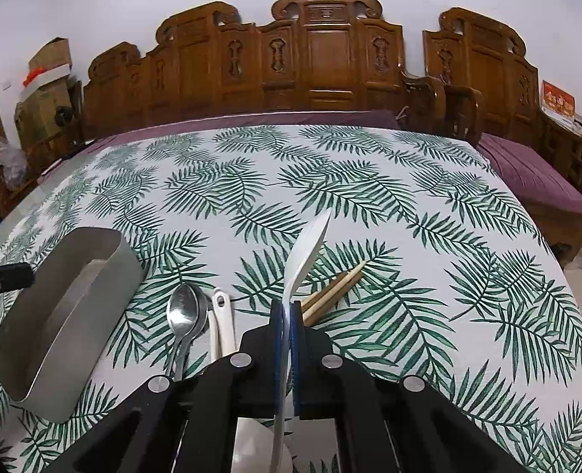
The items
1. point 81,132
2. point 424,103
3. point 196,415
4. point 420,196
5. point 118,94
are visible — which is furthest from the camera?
point 81,132

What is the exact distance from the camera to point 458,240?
0.264 m

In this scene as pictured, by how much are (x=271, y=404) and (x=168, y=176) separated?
0.468 metres

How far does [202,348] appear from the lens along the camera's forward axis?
19.1 cm

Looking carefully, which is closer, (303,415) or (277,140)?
(303,415)

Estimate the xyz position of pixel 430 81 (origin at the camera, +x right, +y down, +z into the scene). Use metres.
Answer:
(0.385, -0.429, 0.555)

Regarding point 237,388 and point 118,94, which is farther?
point 118,94

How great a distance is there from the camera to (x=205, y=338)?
19.8 cm

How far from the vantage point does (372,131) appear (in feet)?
1.802

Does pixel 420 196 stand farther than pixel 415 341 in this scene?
Yes

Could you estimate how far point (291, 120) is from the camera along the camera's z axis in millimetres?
1020

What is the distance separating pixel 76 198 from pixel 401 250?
2.107 feet

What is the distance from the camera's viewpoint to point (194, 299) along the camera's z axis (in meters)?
0.205

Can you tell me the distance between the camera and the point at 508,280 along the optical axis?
8.33 inches

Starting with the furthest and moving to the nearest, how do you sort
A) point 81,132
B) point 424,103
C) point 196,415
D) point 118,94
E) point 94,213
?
1. point 81,132
2. point 118,94
3. point 424,103
4. point 94,213
5. point 196,415

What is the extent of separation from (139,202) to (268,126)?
365 millimetres

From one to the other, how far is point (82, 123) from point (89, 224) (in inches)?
72.24

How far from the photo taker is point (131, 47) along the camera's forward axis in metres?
1.101

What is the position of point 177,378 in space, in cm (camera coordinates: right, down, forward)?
(-8.8, 10.9, 16.7)

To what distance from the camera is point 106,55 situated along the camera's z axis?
3.711ft

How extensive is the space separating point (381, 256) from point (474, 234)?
0.140m

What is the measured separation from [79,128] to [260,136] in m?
1.837

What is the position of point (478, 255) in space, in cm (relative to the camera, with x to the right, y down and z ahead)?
(21.5, 2.0, 24.3)
